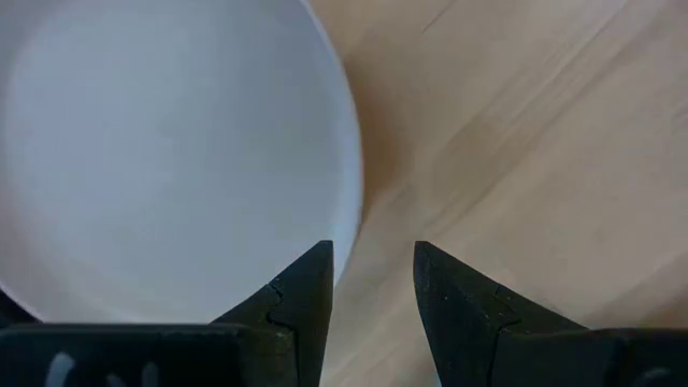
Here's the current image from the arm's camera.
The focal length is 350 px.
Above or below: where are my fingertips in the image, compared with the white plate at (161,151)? below
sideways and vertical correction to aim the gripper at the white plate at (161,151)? 8.6 cm to the left; 2.4 cm up
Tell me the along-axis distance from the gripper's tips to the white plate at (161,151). approximately 4.4 cm
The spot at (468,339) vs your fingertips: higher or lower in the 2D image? lower
